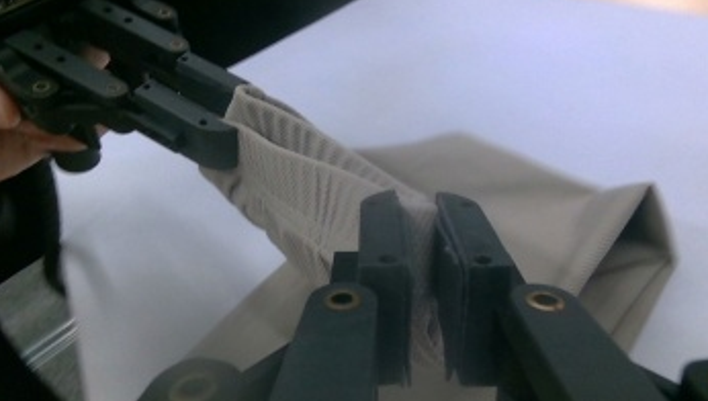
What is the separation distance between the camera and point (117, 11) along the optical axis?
19.5 centimetres

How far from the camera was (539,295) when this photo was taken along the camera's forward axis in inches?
2.70

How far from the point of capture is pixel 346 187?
0.132m

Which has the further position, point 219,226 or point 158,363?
point 219,226

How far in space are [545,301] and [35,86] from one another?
182mm

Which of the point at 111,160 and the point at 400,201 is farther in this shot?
the point at 111,160

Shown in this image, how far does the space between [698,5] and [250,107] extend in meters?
0.439

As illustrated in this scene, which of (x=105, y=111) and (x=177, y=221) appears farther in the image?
(x=177, y=221)

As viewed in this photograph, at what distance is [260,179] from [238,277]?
127 millimetres

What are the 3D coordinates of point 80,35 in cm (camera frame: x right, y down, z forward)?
(-11.9, -7.2, 20.0)

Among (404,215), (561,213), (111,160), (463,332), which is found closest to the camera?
(463,332)

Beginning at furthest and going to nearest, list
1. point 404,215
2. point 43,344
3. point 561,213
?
point 43,344, point 561,213, point 404,215

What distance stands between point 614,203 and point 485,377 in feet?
0.617

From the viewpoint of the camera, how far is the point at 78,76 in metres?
0.170

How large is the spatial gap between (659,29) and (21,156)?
44.8 cm

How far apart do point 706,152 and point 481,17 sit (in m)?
0.261

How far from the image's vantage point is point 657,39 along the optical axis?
33.1cm

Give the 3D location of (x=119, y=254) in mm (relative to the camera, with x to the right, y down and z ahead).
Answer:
(-170, 40, 332)

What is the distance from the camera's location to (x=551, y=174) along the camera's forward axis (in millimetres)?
262

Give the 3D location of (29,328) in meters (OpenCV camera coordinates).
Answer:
(-0.916, 0.362, 1.296)

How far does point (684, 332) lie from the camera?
0.181m

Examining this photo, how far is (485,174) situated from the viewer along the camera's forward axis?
273 mm

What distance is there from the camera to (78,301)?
0.309 metres
